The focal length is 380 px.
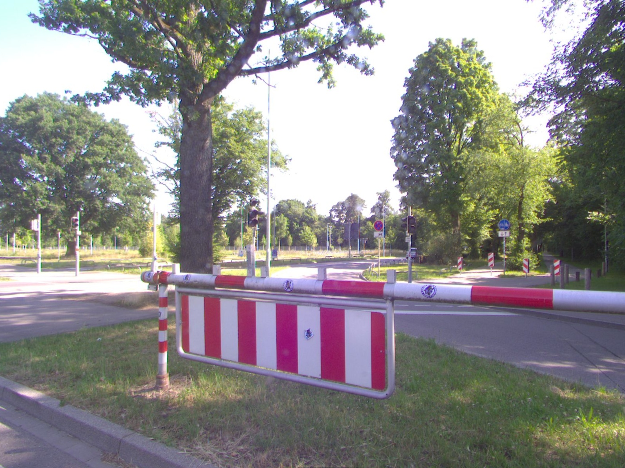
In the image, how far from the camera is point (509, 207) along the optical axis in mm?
24167

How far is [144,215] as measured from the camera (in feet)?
173

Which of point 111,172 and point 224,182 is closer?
point 224,182

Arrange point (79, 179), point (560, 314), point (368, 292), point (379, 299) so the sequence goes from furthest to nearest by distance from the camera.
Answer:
point (79, 179) → point (368, 292) → point (379, 299) → point (560, 314)

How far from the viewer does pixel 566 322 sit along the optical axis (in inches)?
351

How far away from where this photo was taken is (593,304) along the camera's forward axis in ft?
35.4

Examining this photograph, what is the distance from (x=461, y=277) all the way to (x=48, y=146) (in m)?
45.3

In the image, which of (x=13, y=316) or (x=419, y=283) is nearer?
(x=13, y=316)

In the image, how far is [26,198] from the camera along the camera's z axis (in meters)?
42.4

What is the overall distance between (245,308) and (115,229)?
2261 inches

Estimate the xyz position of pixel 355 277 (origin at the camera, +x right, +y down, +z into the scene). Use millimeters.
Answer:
(2696, 2594, 23598)

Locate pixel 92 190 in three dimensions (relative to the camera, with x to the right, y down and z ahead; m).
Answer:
(-26.25, -4.96, 47.01)

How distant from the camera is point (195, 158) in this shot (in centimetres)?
1047

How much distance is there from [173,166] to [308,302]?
84.3 feet

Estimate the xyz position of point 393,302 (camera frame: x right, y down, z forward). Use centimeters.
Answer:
(252, 206, 1182)

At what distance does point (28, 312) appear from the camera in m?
8.60

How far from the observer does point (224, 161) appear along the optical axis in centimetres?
2937

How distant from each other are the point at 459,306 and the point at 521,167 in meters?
14.1

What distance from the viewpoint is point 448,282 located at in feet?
62.8

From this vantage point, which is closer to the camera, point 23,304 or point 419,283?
point 23,304

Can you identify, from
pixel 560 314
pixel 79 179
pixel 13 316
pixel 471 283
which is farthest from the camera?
pixel 79 179

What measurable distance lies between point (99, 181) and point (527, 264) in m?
52.6

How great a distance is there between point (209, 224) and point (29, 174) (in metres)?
44.4
